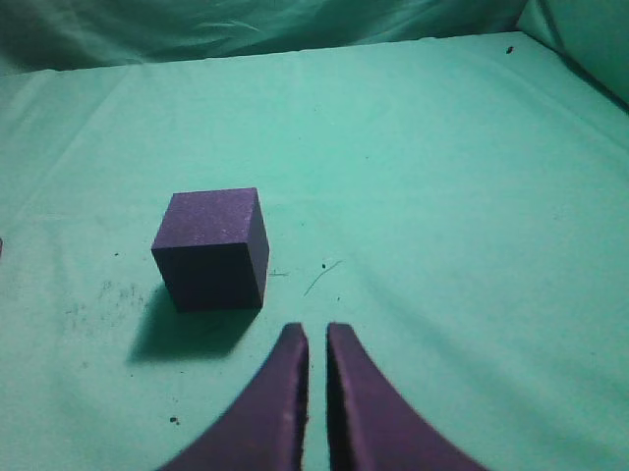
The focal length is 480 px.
The straight-line distance between the spot at pixel column 569, row 245 and the cube block at pixel column 211, row 249 is 9.3 inches.
Measured from the camera, the cube block at pixel column 211, row 249 is 10.9 inches away.
The spot at pixel column 382, row 74 sits 23.1 inches from the camera.
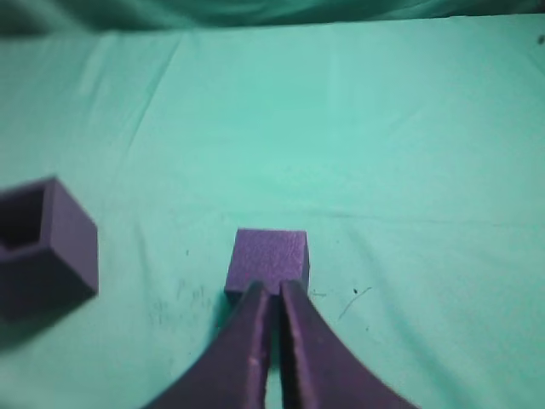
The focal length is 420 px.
The straight-line distance between the spot at pixel column 225, row 227 and the cube block at pixel column 267, row 256 is 4.0 inches.
Measured from the camera, the cube block at pixel column 267, row 256 is 12.5 inches away.
The spot at pixel column 434, row 227 sits 14.9 inches from the camera.
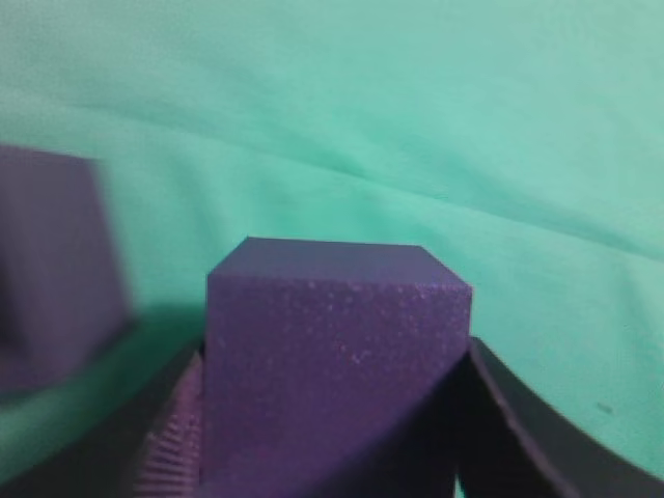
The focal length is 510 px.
The straight-line distance between the cube block at pixel column 332, row 354 and the spot at pixel column 206, row 143 is 6.4 inches.
Measured from the camera, the cube block at pixel column 332, row 354 is 4.2 inches away.
The spot at pixel column 468, row 197 sits 9.6 inches from the camera.
